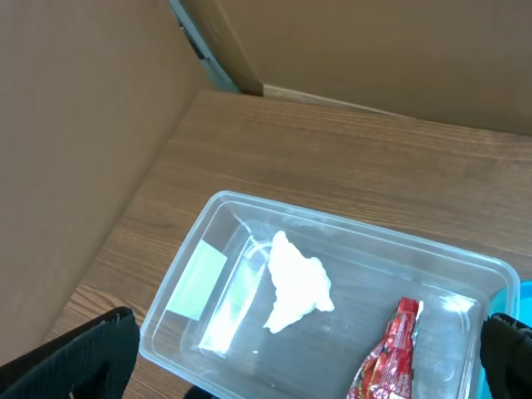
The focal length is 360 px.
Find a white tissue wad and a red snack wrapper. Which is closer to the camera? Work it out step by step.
White tissue wad: at (299, 277), depth ≈ 39.3 cm
Red snack wrapper: at (385, 376), depth ≈ 34.6 cm
Depths: 34.6 < 39.3
Answer: red snack wrapper
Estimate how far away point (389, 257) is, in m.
0.400
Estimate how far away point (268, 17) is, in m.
0.510
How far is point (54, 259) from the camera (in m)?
0.496
